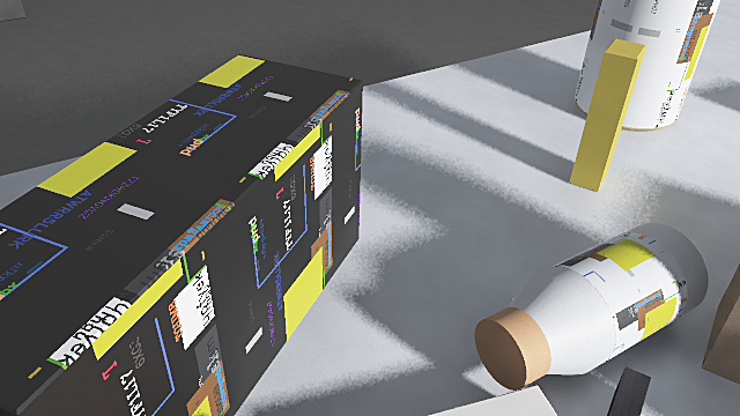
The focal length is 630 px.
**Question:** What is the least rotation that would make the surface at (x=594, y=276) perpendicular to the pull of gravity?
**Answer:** about 4 degrees

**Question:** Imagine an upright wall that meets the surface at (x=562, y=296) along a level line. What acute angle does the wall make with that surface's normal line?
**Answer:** about 25 degrees

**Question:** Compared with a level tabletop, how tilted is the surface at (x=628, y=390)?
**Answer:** about 0 degrees

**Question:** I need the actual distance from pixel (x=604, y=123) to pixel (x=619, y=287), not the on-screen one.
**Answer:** about 0.135 m

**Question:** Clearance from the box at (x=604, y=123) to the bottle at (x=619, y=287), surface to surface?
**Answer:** about 0.075 m

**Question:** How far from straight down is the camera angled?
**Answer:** about 53 degrees

